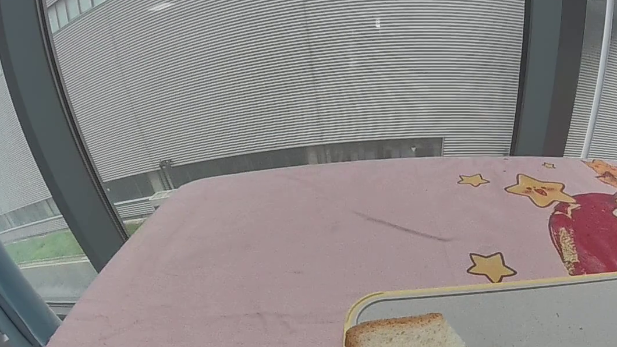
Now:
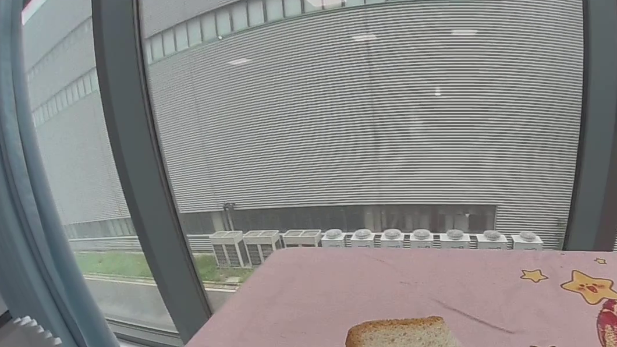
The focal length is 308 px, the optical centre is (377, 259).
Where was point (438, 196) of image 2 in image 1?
[382, 131]
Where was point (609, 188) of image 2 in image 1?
[559, 119]
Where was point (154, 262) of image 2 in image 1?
[82, 236]
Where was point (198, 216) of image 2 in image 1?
[134, 180]
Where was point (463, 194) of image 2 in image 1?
[408, 128]
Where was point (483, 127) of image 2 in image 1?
[423, 57]
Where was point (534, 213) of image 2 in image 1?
[481, 143]
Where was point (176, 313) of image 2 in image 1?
hidden
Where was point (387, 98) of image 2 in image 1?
[319, 31]
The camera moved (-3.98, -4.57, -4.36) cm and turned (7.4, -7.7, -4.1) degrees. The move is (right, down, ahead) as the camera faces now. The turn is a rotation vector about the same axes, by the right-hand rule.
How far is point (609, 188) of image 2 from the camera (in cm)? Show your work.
Match in image 1: (559, 119)
Lens distortion: too large to triangulate
Estimated depth ≈ 66.2 cm
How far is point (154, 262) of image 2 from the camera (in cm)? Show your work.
Match in image 1: (82, 236)
Lens distortion: too large to triangulate
Estimated depth ≈ 96.9 cm
